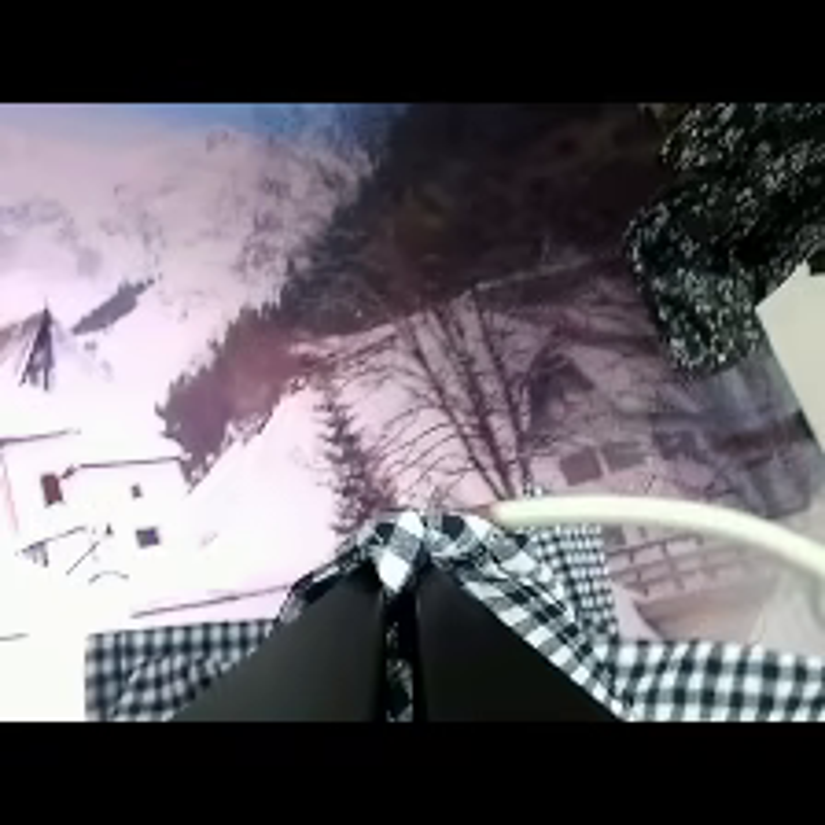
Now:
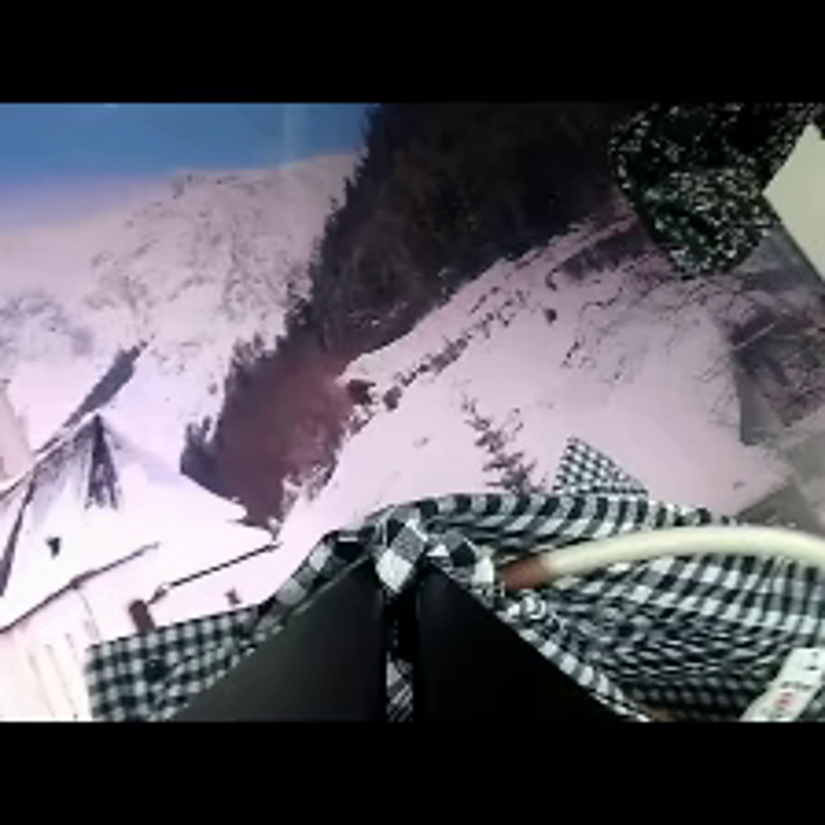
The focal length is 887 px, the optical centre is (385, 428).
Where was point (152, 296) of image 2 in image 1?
[168, 238]
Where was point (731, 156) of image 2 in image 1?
[734, 267]
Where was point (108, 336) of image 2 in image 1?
[116, 265]
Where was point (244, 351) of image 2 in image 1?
[249, 315]
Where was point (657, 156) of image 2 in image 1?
[671, 248]
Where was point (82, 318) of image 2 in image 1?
[93, 240]
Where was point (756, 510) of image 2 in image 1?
hidden
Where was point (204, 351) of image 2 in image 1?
[210, 305]
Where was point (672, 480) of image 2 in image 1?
hidden
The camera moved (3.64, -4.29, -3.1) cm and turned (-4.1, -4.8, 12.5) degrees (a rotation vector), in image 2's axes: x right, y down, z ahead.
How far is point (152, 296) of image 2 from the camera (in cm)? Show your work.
Match in image 1: (168, 238)
Lens distortion: small
Corrected for the turn = (168, 238) rotated by (4.1, 4.8, -12.5) degrees = (200, 219)
Shift in y = 219 − 296 = -77 px
Pixels from centre = 219 − 428 = -209 px
Depth = (focal length × move down − pixels from centre × move ahead) ÷ shift = (887 × (-4.29) − (-209) × (-3.1)) ÷ (-77) = (-3805.23 − 647.9) ÷ (-77) = -4453.13 ÷ (-77) = 57.8 cm
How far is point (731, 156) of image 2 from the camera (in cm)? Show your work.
Match in image 1: (734, 267)
Lens distortion: small
Corrected for the turn = (734, 267) rotated by (4.1, 4.8, -12.5) degrees = (777, 109)
Shift in y = 109 − 156 = -47 px
Pixels from centre = 109 − 428 = -319 px
Depth = (focal length × move down − pixels from centre × move ahead) ÷ shift = (887 × (-4.29) − (-319) × (-3.1)) ÷ (-47) = (-3805.23 − 988.9) ÷ (-47) = -4794.13 ÷ (-47) = 102.0 cm
